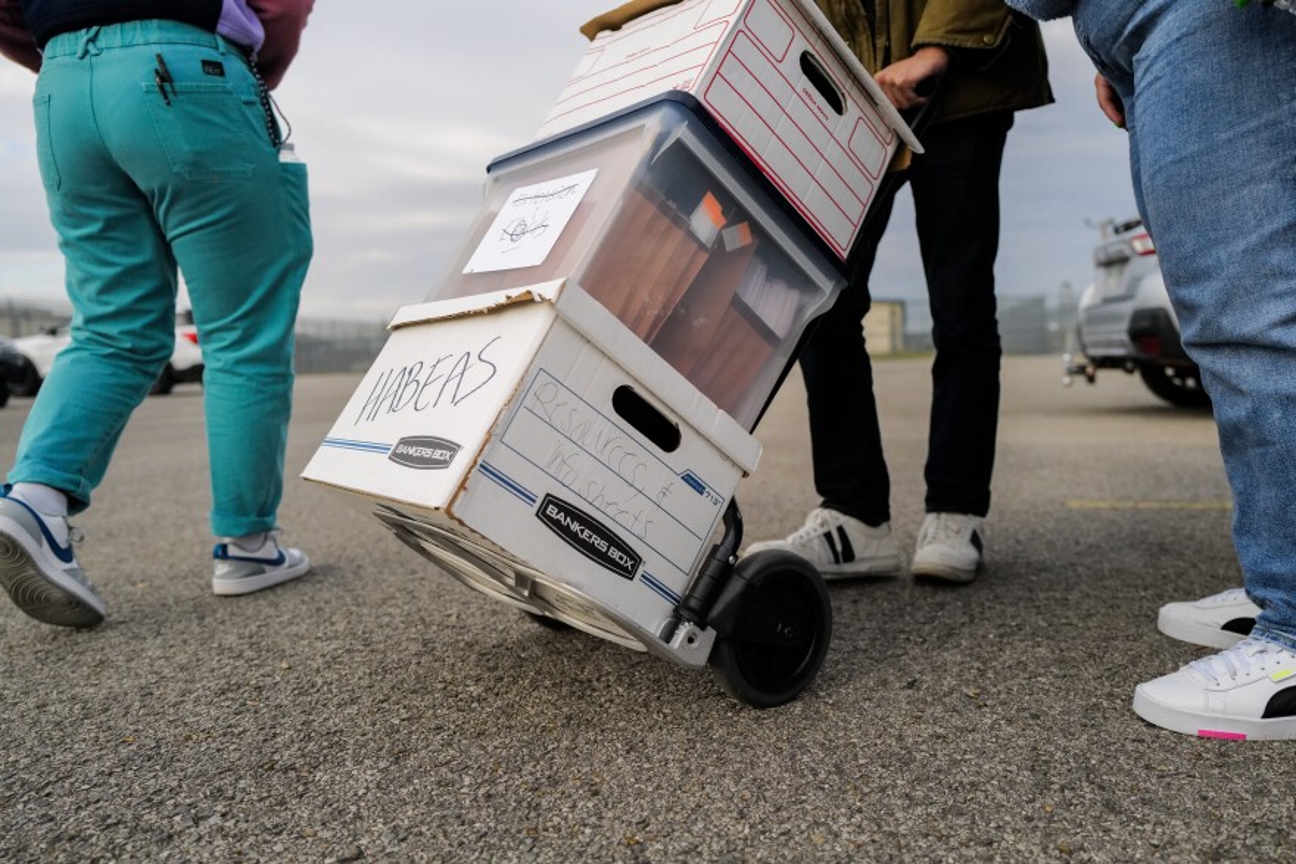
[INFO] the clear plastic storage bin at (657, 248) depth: 1612 millimetres.
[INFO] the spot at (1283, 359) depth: 1557 millimetres.
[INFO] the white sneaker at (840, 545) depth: 2242 millimetres.
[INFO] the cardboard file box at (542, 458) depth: 1498 millimetres.
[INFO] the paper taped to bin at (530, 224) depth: 1651 millimetres.
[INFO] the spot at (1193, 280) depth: 1615 millimetres.
